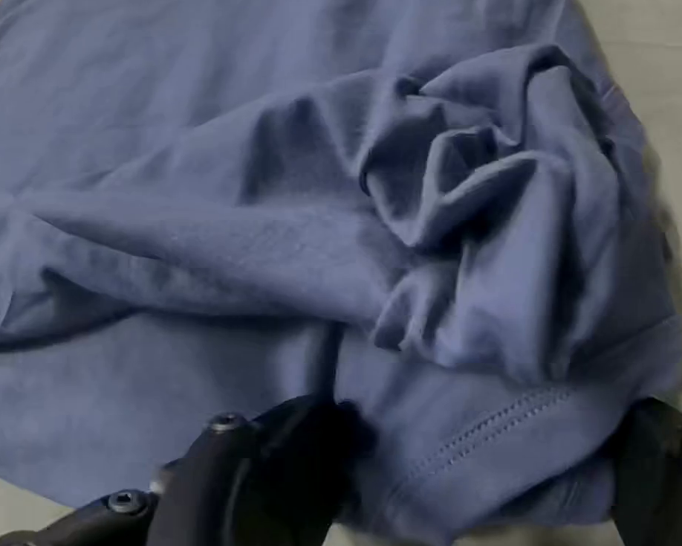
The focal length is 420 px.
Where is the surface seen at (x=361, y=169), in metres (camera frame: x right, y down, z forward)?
(0.005, -0.030, 0.120)

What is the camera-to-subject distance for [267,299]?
0.407 feet

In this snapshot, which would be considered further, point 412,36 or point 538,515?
point 412,36

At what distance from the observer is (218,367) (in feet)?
0.441

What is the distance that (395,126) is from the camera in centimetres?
11.6

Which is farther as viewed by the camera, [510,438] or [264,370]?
[264,370]

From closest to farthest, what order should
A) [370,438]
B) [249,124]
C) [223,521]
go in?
[223,521] → [370,438] → [249,124]

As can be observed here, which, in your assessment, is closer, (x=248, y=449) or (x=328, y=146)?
(x=248, y=449)

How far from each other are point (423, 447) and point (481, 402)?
1.9cm

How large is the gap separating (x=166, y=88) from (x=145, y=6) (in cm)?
9.0

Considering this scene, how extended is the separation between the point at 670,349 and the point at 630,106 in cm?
9.4

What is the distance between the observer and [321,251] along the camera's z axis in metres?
0.117

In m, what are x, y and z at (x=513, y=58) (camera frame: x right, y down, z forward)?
(0.051, -0.067, 0.112)

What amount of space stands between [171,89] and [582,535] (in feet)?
0.759

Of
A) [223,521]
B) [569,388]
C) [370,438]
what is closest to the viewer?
[223,521]

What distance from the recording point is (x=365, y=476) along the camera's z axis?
11.3cm

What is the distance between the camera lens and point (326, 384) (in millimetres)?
123

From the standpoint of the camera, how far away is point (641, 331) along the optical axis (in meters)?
0.099

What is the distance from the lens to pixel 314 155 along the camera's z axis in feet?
0.435

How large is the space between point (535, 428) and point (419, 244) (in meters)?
0.056

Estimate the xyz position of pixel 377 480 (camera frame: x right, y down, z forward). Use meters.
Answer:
(0.007, 0.058, 0.110)

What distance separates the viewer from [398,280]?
4.27 inches
